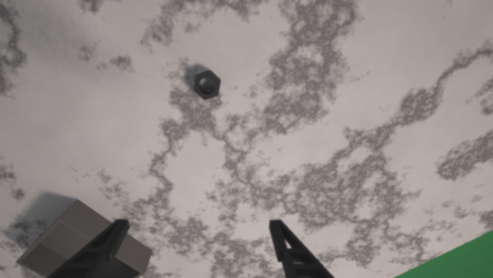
How far apart sideways are the gripper tips and the tray at [72, 242], and in what direction?
Left 15.8 centimetres.
Given the gripper's current pointing direction, how far ahead of the fingertips is the tray at [72, 242]?
About 11.2 centimetres.
how far ahead of the gripper tips is the nut at [205, 93] along its axis
About 10.4 centimetres.
Say whether the point at [156, 263] is left of the gripper.
Yes.
Relative to my gripper, is the point at [238, 149] on the left or the right?
Right.
Along the line the hand is pointing, how far ahead of the fingertips does the point at [156, 263] lie?
About 11.5 centimetres.
Along the approach direction, how far is the point at [238, 149] past the fingertips?
About 11.2 centimetres.
